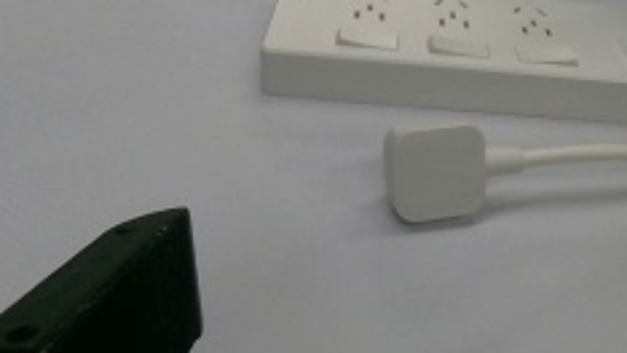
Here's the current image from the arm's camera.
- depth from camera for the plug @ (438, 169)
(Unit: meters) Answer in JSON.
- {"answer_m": 0.214}
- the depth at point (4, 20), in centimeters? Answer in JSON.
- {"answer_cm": 33.7}
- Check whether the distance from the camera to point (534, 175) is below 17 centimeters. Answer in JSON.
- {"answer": false}
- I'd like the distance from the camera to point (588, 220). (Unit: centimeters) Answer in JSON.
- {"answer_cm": 22.5}
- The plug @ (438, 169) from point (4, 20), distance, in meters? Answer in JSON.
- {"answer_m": 0.255}
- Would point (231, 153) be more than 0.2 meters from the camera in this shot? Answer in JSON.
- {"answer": true}
